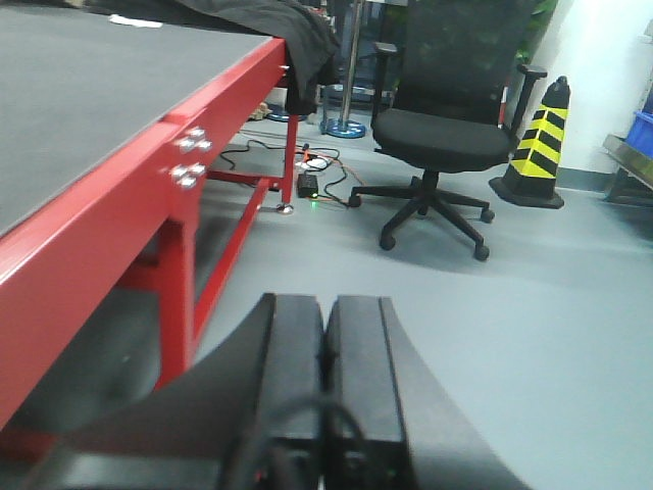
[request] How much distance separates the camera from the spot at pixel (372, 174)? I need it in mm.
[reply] About 2689 millimeters.
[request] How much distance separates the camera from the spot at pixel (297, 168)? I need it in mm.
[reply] About 2584 millimeters.
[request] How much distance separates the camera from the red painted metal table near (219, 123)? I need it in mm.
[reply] About 784 millimeters.
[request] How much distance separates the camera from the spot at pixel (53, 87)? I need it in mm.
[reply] About 710 millimeters.
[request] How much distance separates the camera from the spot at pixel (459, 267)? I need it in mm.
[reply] About 1914 millimeters.
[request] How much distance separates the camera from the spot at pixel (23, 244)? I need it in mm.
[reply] About 336 millimeters.
